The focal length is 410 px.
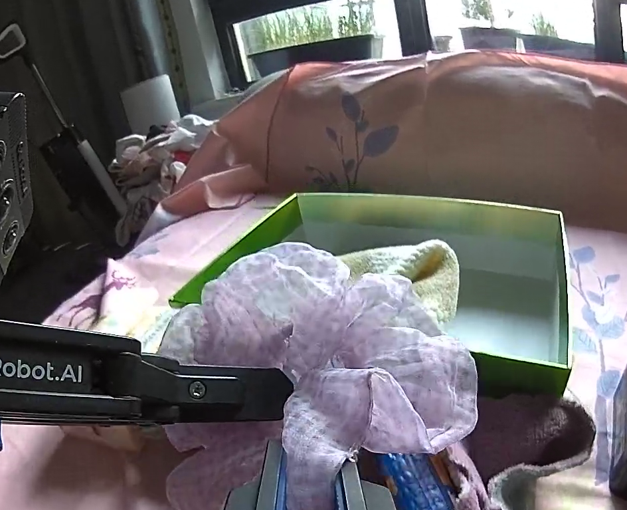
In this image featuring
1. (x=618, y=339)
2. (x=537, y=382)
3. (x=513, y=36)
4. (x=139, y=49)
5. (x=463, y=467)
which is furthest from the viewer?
(x=139, y=49)

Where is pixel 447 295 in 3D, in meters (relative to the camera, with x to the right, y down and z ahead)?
(0.099, 0.027, 0.290)

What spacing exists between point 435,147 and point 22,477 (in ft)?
2.053

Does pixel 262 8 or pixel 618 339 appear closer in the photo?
pixel 618 339

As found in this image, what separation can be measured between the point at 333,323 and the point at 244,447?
0.173 ft

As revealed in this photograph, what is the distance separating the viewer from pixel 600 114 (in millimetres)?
439

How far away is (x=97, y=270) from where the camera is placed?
1.617 metres

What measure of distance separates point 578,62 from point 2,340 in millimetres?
705

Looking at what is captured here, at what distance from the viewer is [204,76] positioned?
134.3cm

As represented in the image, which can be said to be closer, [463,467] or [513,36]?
[463,467]

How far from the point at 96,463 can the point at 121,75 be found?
1.431 m

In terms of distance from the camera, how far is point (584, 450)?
0.154m

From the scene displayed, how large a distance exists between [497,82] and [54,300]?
68.40 inches

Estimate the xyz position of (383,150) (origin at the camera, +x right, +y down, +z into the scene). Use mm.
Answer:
(105, -162, 609)

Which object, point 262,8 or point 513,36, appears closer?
point 513,36

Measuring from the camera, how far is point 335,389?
11.7cm

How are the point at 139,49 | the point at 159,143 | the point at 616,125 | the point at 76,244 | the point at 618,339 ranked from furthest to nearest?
the point at 76,244 > the point at 139,49 > the point at 159,143 > the point at 616,125 > the point at 618,339

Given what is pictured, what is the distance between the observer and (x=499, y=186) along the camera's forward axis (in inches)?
20.75

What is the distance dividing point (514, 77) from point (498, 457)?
1.777 feet

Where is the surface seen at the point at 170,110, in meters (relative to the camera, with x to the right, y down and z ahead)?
(-0.436, -0.473, 1.181)

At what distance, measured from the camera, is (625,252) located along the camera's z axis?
1.228 feet

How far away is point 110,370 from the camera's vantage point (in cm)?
8.4

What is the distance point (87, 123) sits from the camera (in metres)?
1.492
